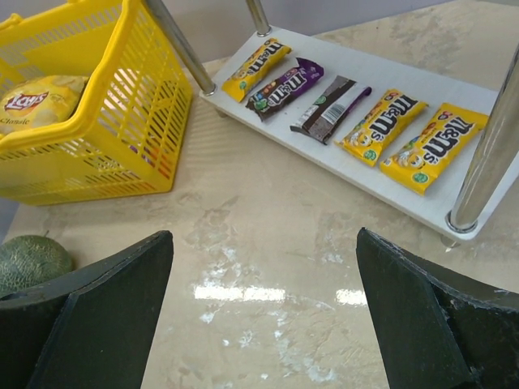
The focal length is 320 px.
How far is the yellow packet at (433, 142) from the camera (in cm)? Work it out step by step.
Actual size ≈ 12.4 cm
Opposite edges: (399, 182), (464, 109)
Size in the image = √((464 − 399)² + (182 − 109)²) = 98 px
Depth = focal length × actual size ÷ size in the image = 320 × 12.4 ÷ 98 = 40.5 cm
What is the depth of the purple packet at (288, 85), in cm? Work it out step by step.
Actual size ≈ 12.2 cm
Opposite edges: (256, 112), (315, 63)
Size in the image = √((315 − 256)² + (112 − 63)²) = 77 px
Depth = focal length × actual size ÷ size in the image = 320 × 12.2 ÷ 77 = 50.7 cm
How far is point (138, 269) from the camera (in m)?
0.110
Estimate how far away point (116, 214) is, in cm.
62.4
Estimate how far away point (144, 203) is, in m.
0.610
